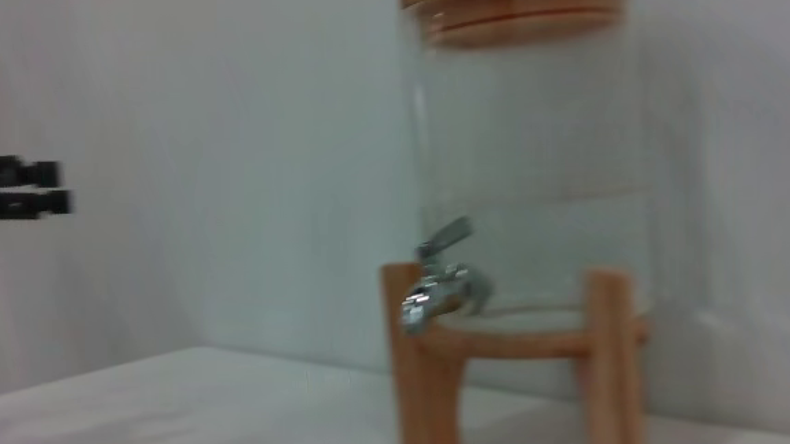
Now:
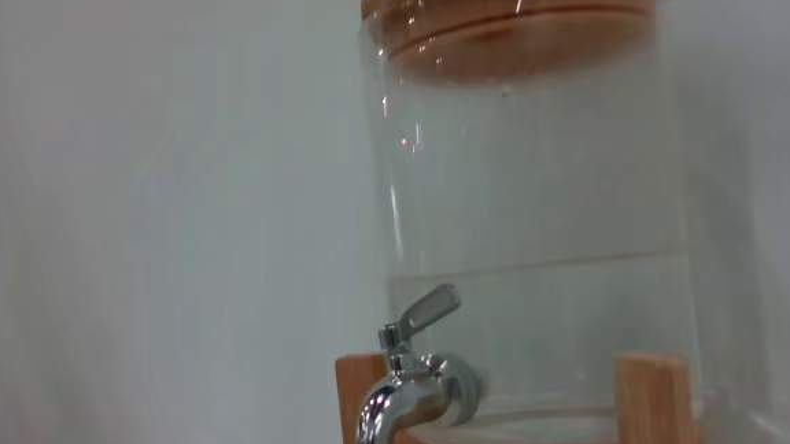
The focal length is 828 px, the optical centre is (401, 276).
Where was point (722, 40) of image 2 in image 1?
[686, 13]
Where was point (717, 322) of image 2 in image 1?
[674, 238]
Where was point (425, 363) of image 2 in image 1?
[450, 271]
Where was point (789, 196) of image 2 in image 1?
[731, 141]
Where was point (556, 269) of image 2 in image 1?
[544, 204]
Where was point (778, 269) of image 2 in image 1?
[721, 197]
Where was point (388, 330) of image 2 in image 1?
[423, 247]
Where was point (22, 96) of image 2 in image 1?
[81, 24]
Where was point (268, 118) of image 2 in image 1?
[310, 56]
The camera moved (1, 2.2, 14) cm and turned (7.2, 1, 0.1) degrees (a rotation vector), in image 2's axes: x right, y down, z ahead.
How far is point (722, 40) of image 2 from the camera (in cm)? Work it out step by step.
Same point in image 1: (686, 13)
Lens distortion: small
Without the rotation = (686, 13) rotated by (-7.2, -1, -0.1) degrees = (661, 124)
Disparity in y = 124 − 40 = 84 px
Pixels from centre = 124 − 276 = -152 px
Depth = (focal length × move down − pixels from centre × move ahead) / disparity = (828 × 2.2 − (-152) × 14) / 84 = (1821.6 − (-2128)) / 84 = 3949.6 / 84 = 47.0 cm
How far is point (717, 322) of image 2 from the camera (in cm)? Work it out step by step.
Same point in image 1: (674, 238)
Lens distortion: small
Without the rotation = (674, 238) rotated by (-7.2, -1, -0.1) degrees = (659, 342)
Disparity in x = 659 − 717 = -58 px
Pixels from centre = 659 − 401 = 258 px
Depth = (focal length × move right − pixels from centre × move ahead) / disparity = (828 × 1 − 258 × 14) / (-58) = (828 − 3612) / (-58) = -2784 / (-58) = 48.0 cm
